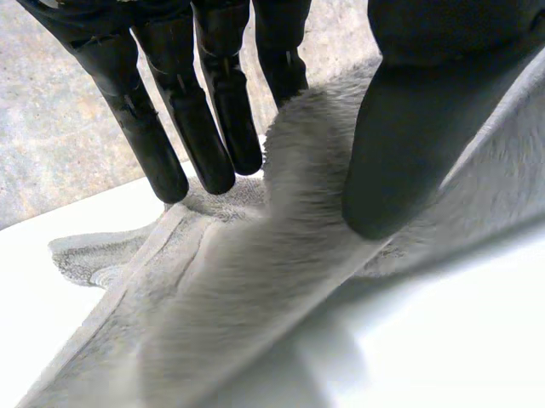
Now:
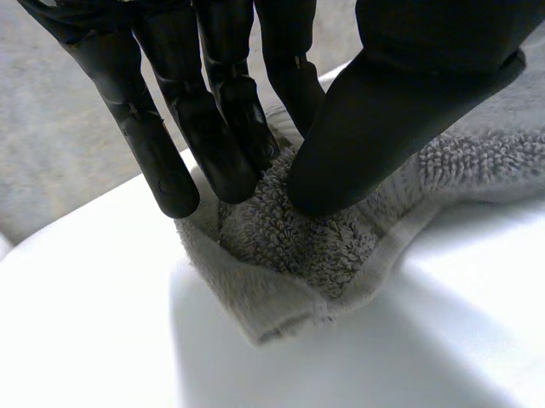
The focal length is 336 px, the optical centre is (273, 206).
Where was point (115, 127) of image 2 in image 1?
[89, 150]
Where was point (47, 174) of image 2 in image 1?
[23, 181]
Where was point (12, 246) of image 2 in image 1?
out of view
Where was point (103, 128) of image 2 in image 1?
[79, 150]
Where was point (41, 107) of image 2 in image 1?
[27, 126]
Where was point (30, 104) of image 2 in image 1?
[18, 123]
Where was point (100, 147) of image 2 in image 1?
[73, 165]
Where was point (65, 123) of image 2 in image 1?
[47, 142]
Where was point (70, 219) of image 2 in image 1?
[36, 223]
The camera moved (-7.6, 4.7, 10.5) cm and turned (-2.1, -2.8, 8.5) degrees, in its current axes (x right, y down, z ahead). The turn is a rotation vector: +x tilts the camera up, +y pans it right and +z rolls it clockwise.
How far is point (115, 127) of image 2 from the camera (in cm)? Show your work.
Same point in image 1: (89, 150)
Lens distortion: small
Without the rotation = (89, 150) rotated by (2.1, 2.8, -8.5) degrees = (102, 165)
Parallax in y = 165 - 127 = 38 px
Pixels from centre = 165 - 206 = -41 px
Depth = (focal length * move down - pixels from centre * move ahead) / parallax = (336 * 4.7 - (-41) * 10.5) / 38 = (1579.2 - (-430.5)) / 38 = 2009.7 / 38 = 52.9 cm
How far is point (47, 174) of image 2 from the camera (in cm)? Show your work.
Same point in image 1: (23, 181)
Lens distortion: small
Without the rotation = (23, 181) rotated by (2.1, 2.8, -8.5) degrees = (45, 205)
Parallax in y = 205 - 174 = 31 px
Pixels from centre = 205 - 206 = -1 px
Depth = (focal length * move down - pixels from centre * move ahead) / parallax = (336 * 4.7 - (-1) * 10.5) / 31 = (1579.2 - (-10.5)) / 31 = 1589.7 / 31 = 51.3 cm
